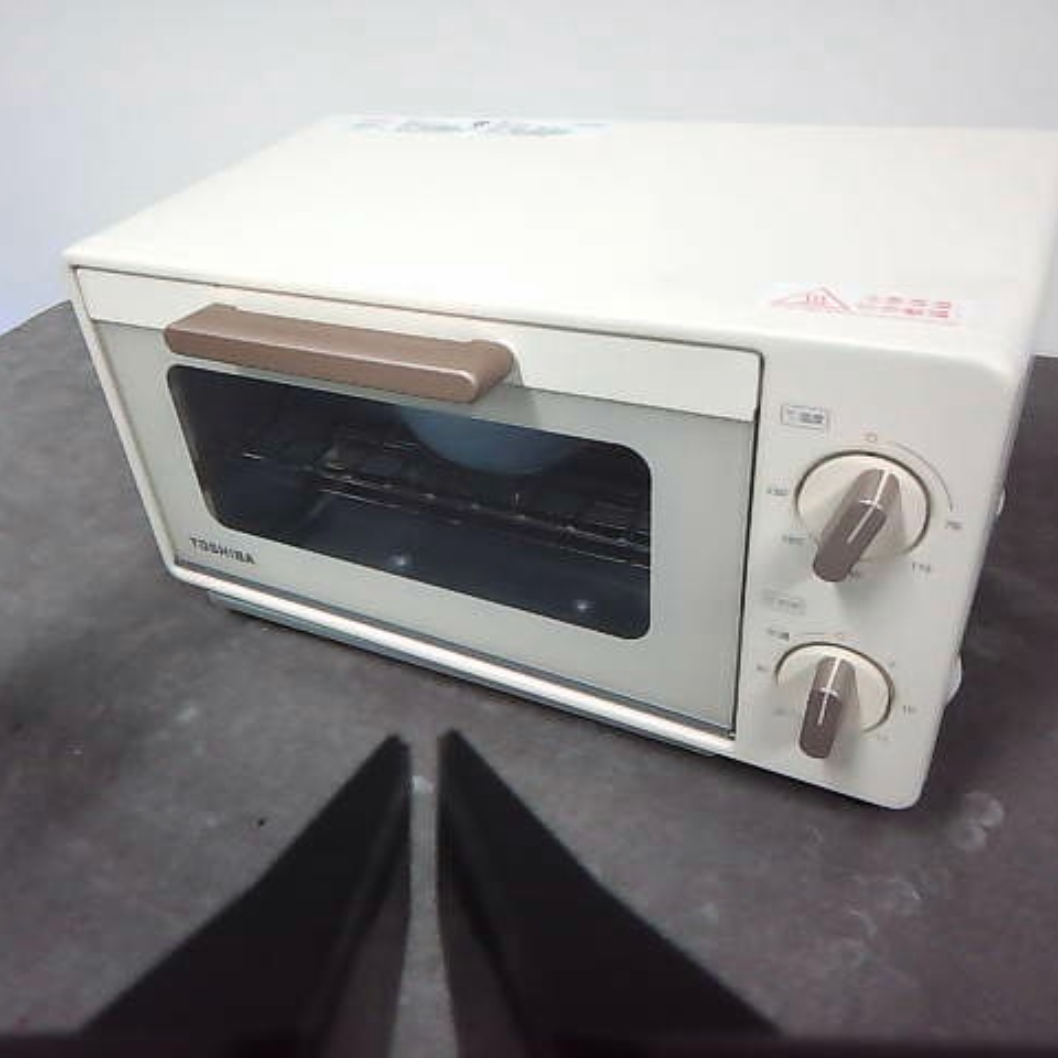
Operator: Would shifting the handle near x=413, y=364 to the right, in the camera's view, reduce its clearance from the knob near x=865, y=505?
Robot: yes
Operator: Told to pick the object farther left in the photo, which should the robot choose: the handle or the knob?
Robot: the handle
